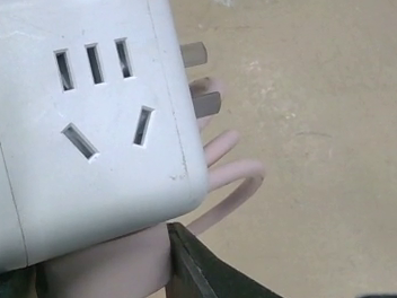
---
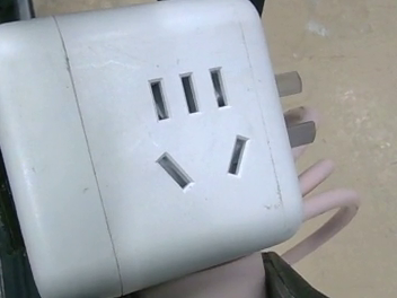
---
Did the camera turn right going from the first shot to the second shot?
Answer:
no
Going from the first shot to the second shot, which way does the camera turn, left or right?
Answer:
left
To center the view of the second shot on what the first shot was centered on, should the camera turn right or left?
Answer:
right
